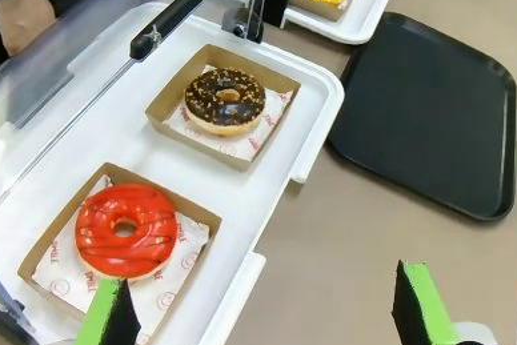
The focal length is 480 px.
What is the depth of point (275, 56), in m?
0.615
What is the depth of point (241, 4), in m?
0.574
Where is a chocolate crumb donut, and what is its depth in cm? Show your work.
Position in the image: (224, 100)
Edge pixels: (184, 101), (264, 101)
Size in pixels = 264 - 184 = 80 px
Physical size ≈ 9.0 cm
Distance from the camera = focal length × physical size / size in pixels = 480 × 9.0 / 80 = 54.0 cm
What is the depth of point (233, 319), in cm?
39.5
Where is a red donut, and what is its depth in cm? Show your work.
Position in the image: (137, 209)
Edge pixels: (75, 231), (177, 231)
Size in pixels = 177 - 75 = 102 px
Physical size ≈ 9.3 cm
Distance from the camera = focal length × physical size / size in pixels = 480 × 9.3 / 102 = 43.8 cm
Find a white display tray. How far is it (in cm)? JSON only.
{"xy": [111, 131], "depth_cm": 52.4}
